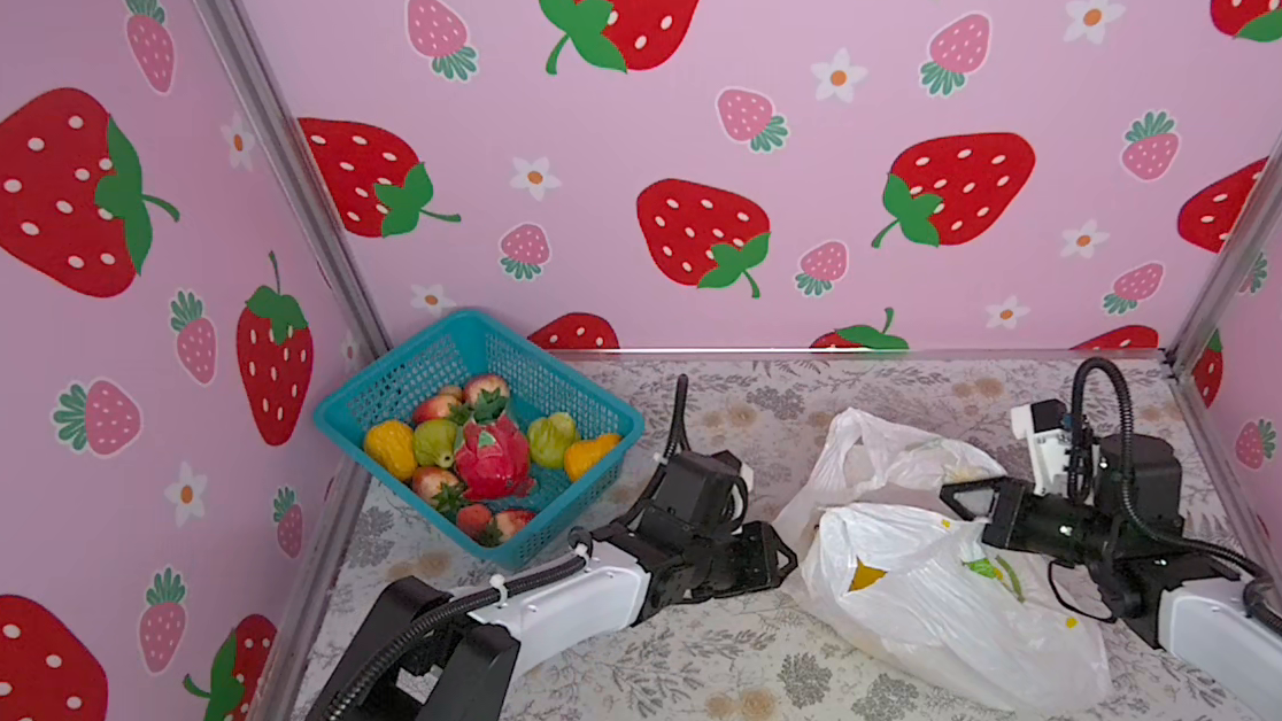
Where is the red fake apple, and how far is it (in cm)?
(434, 409), 111.0 cm
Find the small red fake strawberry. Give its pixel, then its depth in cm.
(442, 487), 102.4 cm
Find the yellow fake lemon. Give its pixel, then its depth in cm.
(392, 442), 106.7 cm
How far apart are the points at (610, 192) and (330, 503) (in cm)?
56.2
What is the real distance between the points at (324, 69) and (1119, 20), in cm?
87.9
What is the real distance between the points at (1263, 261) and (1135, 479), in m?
0.631
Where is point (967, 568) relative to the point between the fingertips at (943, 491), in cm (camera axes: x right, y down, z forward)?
0.8, 6.9, -6.3
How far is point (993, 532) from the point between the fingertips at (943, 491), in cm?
9.7
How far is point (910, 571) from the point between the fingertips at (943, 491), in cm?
12.4
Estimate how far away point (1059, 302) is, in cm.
120.8
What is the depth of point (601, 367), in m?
1.220
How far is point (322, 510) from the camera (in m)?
1.110
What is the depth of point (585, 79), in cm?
95.3
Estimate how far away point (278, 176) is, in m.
0.996
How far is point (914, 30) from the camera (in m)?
0.921
